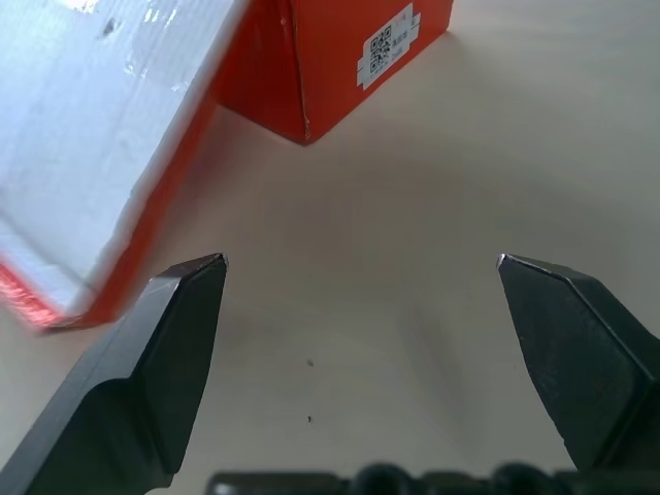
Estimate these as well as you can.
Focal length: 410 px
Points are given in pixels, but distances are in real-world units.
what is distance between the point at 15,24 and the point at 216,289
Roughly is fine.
Estimated: 18 cm.
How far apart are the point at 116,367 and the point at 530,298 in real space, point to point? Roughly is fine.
Looks like 8 cm.
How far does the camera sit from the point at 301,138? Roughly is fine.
Roughly 22 cm from the viewpoint.
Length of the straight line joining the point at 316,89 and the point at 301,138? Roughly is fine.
~3 cm
